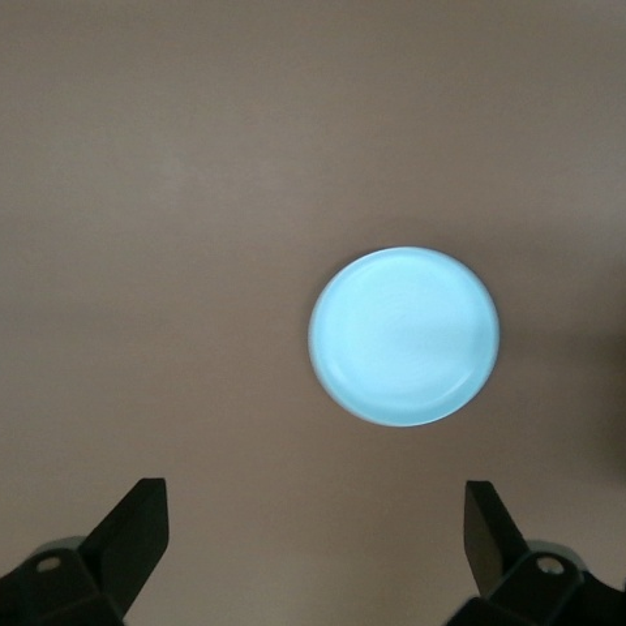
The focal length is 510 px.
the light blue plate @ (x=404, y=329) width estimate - 7.5 in
